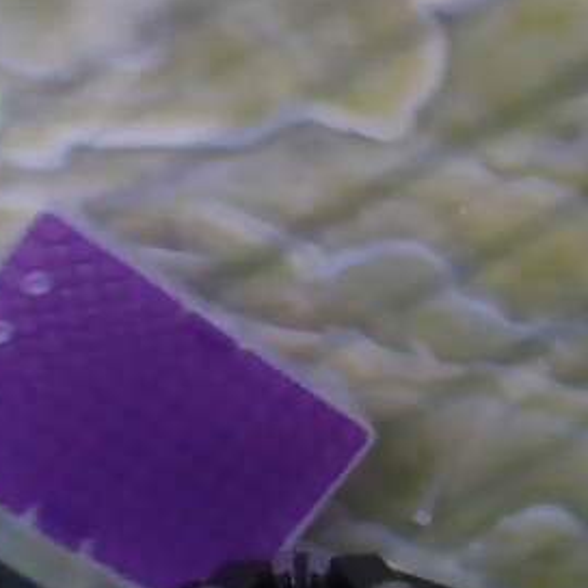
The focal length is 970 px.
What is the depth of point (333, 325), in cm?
33.7
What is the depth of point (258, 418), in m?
0.29
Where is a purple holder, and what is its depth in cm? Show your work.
Pixel: (89, 407)
Edge pixels: (52, 539), (204, 318)
Span in pixels = √((204 − 52)² + (539 − 318)²) = 268 px
Real span ≈ 8.1 cm
Distance from the camera = focal length × real span ÷ span in pixels = 970 × 8.1 ÷ 268 = 29.3 cm
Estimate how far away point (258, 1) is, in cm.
30.5
